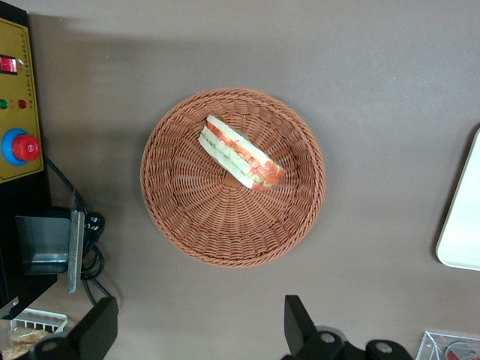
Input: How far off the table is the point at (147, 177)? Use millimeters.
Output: 59
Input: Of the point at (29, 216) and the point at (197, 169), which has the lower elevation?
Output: point at (197, 169)
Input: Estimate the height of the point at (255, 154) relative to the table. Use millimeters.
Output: 101
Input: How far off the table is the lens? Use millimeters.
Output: 501
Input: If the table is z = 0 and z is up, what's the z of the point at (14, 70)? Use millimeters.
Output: 53
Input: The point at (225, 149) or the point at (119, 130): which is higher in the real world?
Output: point at (225, 149)
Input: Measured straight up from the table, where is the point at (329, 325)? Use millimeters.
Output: 0
